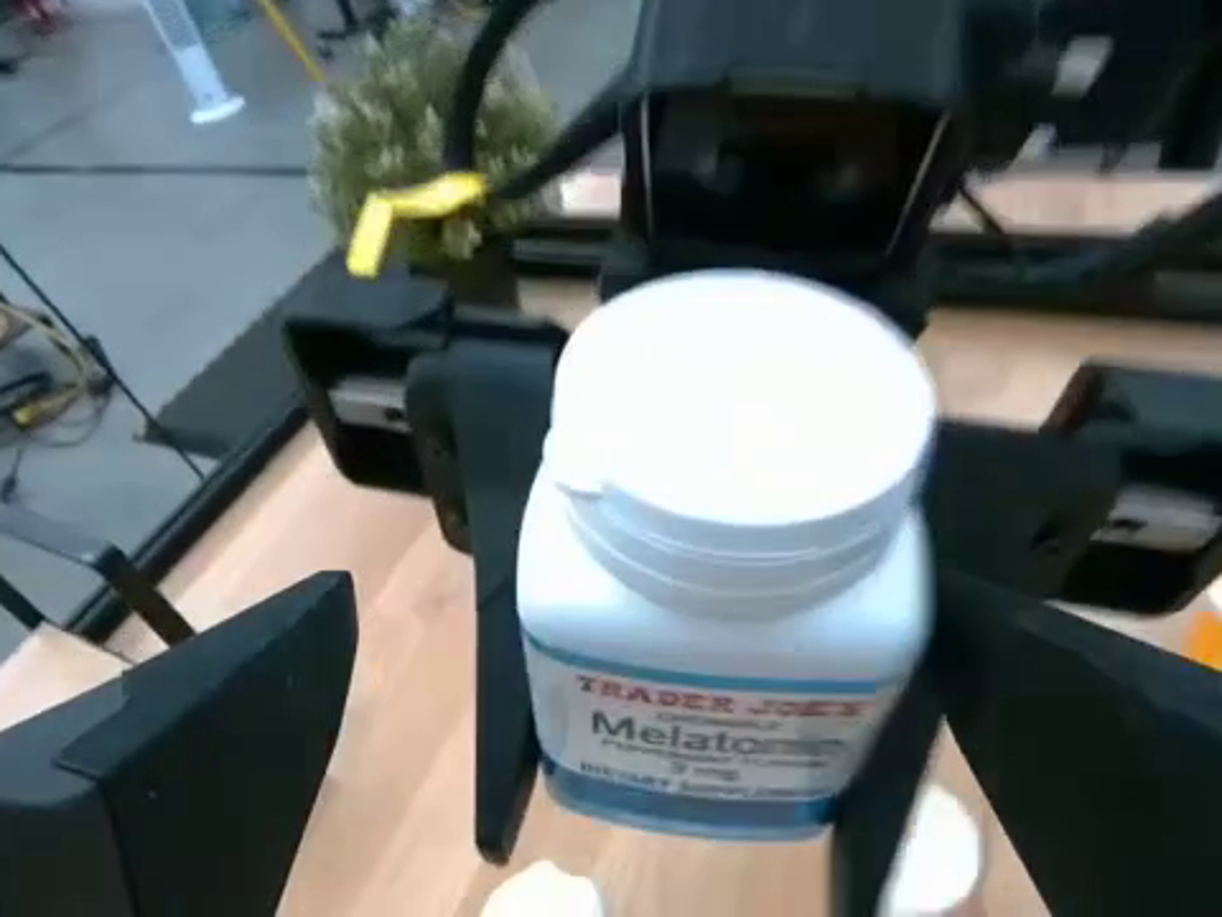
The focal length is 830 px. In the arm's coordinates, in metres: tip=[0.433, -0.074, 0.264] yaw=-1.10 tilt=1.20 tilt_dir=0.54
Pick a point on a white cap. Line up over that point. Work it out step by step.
White cap: at (744, 390)
Going straight down, the gripper lands at: (632, 611)
Error right in the image ≈ 0.016 m
Error up in the image ≈ 0.001 m
Image right, in the arm's axes = (cos(yaw), sin(yaw)) = (cos(-1.10), sin(-1.10)) = (0.454, -0.891)
Image up, in the arm's axes = (-sin(yaw), cos(yaw)) = (0.891, 0.454)
Move = error right * image right + error up * image up = 0.016 * (0.454, -0.891) + 0.001 * (0.891, 0.454) = (0.008, -0.014) m
Target = tip + move = (0.433, -0.074) + (0.008, -0.014) = (0.441, -0.088) m
Distance to move = sqrt(0.008^2 + (-0.014)^2) = 0.016 m
Lined up before the move (within 0.02 m)? 0.016 < 0.02, so yes
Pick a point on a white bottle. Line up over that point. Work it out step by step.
White bottle: at (721, 564)
Going straight down, the gripper lands at: (632, 611)
Error right in the image ≈ 0.011 m
Error up in the image ≈ -0.014 m (measured in the arm's xy plane; from this camera angle, the point appears above the landing spot)
Image right, in the arm's axes = (cos(yaw), sin(yaw)) = (cos(-1.10), sin(-1.10)) = (0.454, -0.891)
Image up, in the arm's axes = (-sin(yaw), cos(yaw)) = (0.891, 0.454)
Move = error right * image right + error up * image up = 0.011 * (0.454, -0.891) + (-0.014) * (0.891, 0.454) = (-0.007, -0.016) m
Target = tip + move = (0.433, -0.074) + (-0.007, -0.016) = (0.426, -0.090) m
Distance to move = sqrt((-0.007)^2 + (-0.016)^2) = 0.017 m
Lined up before the move (within 0.02 m)? 0.017 < 0.02, so yes
